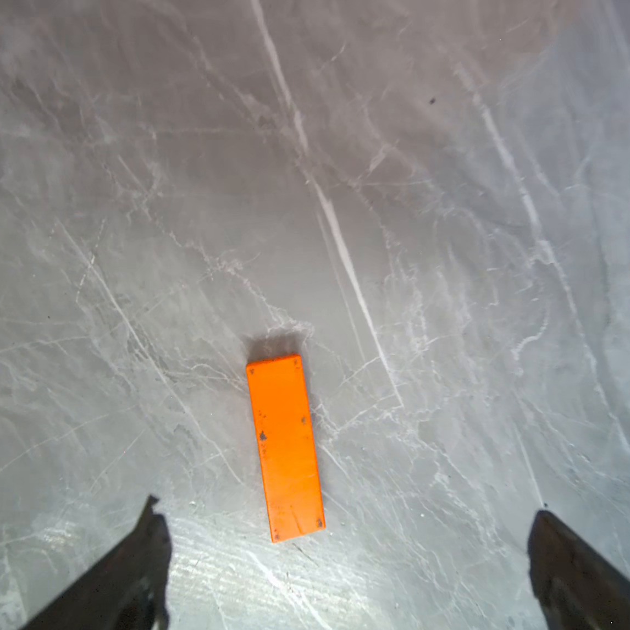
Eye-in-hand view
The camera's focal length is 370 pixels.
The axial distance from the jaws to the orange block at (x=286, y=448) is 0.08 m.
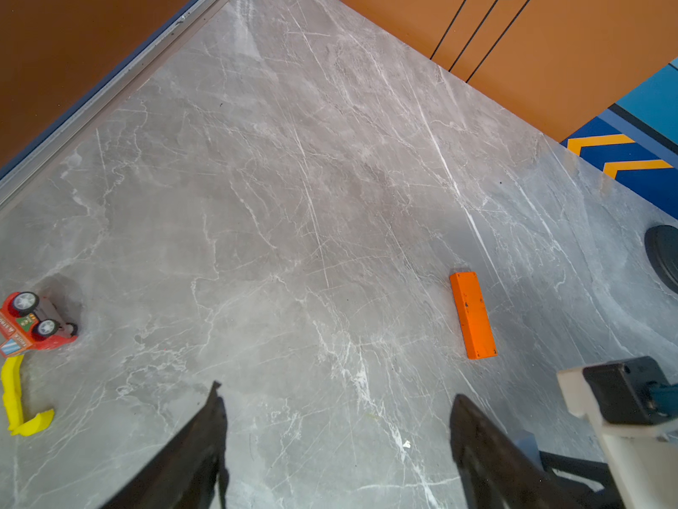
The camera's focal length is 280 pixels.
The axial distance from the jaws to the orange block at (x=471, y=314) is 0.19 m.
